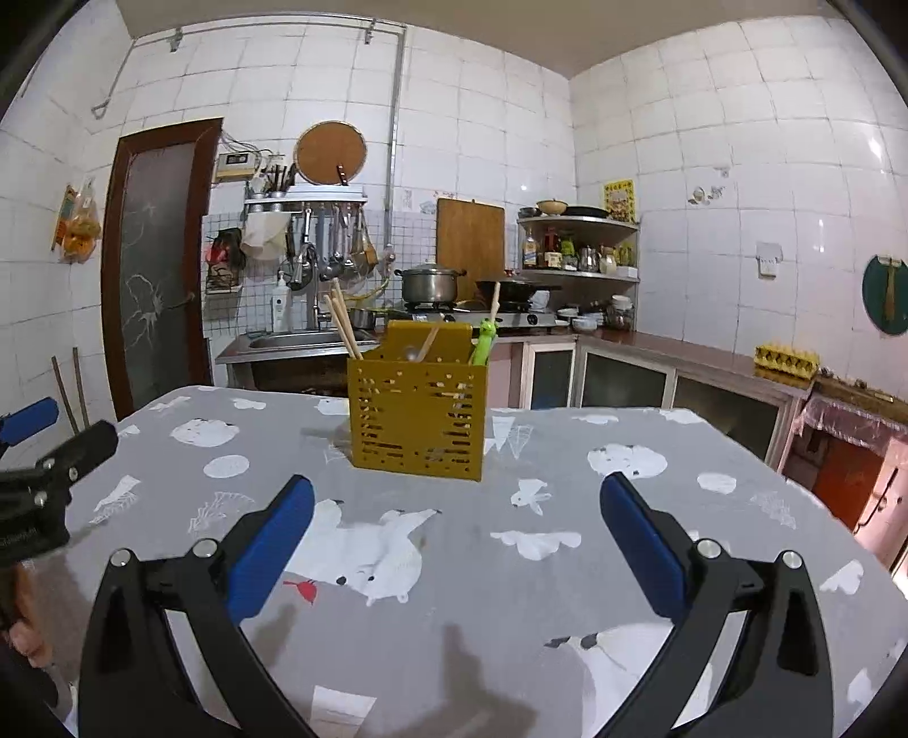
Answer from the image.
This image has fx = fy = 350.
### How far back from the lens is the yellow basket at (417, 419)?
roughly 14.7 inches

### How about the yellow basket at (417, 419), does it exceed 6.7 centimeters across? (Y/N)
Y

